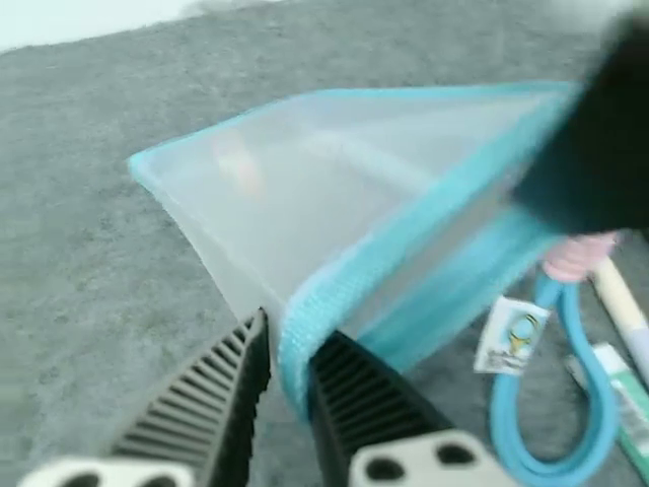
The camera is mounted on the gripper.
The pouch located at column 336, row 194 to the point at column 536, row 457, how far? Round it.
Roughly 14 cm
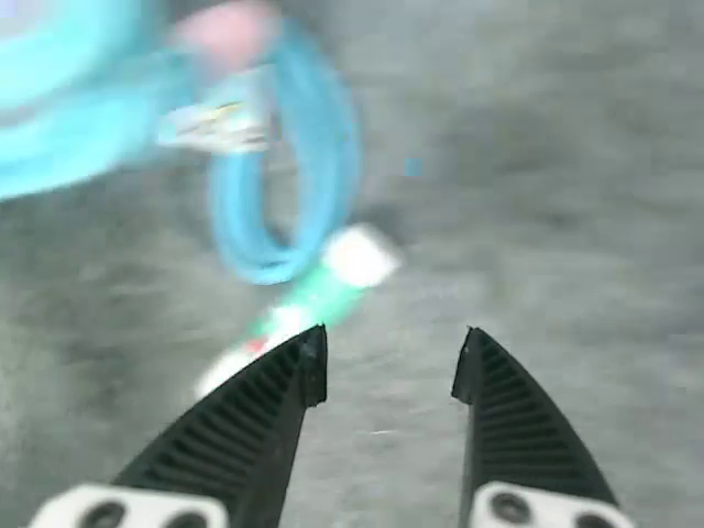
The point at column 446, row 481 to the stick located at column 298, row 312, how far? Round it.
Roughly 9 cm
